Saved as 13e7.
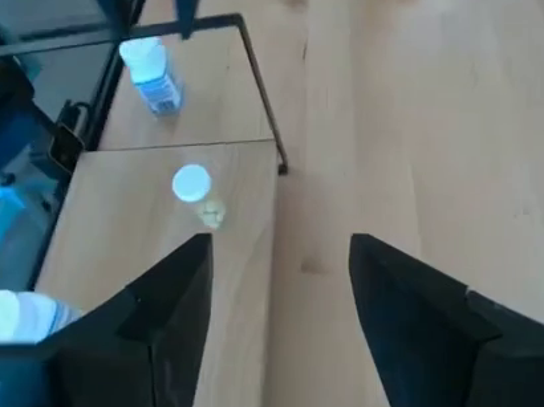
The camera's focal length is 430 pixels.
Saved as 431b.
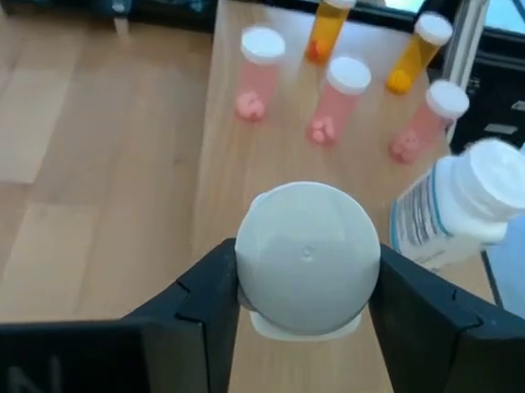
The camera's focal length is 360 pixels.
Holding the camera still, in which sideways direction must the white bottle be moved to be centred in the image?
left
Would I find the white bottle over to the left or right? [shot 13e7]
left
